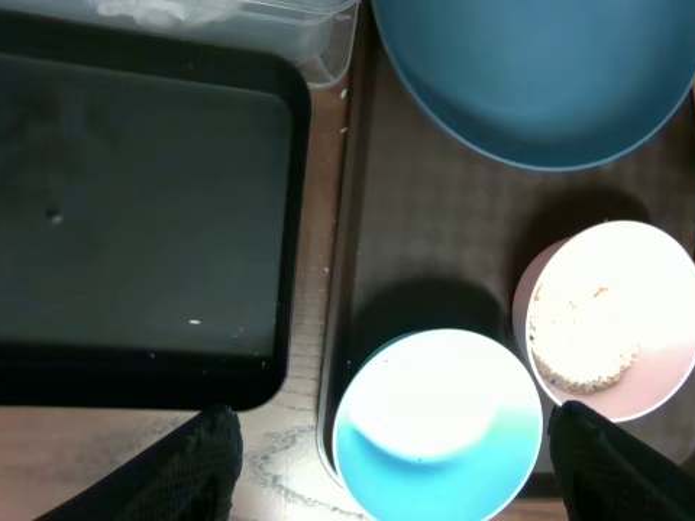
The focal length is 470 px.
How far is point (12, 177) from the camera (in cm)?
25.3
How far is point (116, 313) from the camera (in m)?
0.268
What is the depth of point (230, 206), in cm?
27.4
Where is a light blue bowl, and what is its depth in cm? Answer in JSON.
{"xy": [435, 426], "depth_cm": 30.6}
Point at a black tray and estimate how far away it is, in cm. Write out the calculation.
Position in the image: (97, 217)
Endpoints: (109, 407), (118, 31)
Span in pixels = sqrt((118 - 109)^2 + (407 - 31)^2) = 376 px
True span ≈ 19.5 cm
Distance = focal length * true span / span in pixels = 470 * 19.5 / 376 = 24.4 cm
